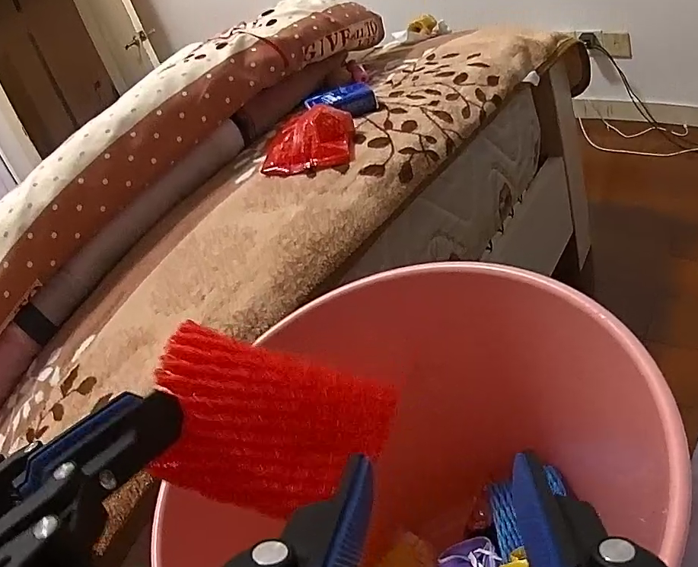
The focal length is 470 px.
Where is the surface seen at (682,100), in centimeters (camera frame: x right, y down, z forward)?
(101.4, -64.0, 114.5)

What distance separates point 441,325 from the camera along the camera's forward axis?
242mm

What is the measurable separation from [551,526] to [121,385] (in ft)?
1.09

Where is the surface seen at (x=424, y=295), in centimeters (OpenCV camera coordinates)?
(3.8, 0.6, 23.8)

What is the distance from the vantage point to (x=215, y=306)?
351 millimetres

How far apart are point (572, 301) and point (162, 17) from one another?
304.5 cm

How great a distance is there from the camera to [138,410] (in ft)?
0.45

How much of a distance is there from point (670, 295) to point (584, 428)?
78.2cm

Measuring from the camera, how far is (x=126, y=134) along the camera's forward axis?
465mm

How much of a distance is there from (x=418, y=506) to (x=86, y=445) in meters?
0.27

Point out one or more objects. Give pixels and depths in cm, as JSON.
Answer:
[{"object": "bed", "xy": [266, 257], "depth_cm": 37.5}, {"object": "pink bucket", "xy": [641, 379], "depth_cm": 13.8}]

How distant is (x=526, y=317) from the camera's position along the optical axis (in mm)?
203

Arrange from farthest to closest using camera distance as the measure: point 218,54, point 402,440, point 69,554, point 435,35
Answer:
point 435,35 > point 218,54 > point 402,440 > point 69,554

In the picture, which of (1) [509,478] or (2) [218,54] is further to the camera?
(2) [218,54]

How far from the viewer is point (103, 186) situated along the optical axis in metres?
0.45

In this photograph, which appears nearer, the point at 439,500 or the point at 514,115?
the point at 439,500

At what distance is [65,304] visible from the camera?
0.46m

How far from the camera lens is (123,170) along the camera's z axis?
0.46 meters
